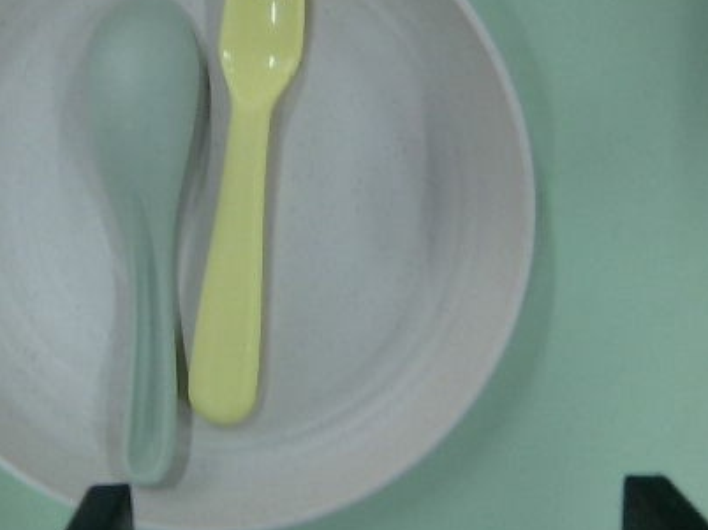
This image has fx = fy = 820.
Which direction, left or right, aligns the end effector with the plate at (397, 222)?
right
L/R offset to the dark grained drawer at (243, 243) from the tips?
I don't see any dark grained drawer in this image.
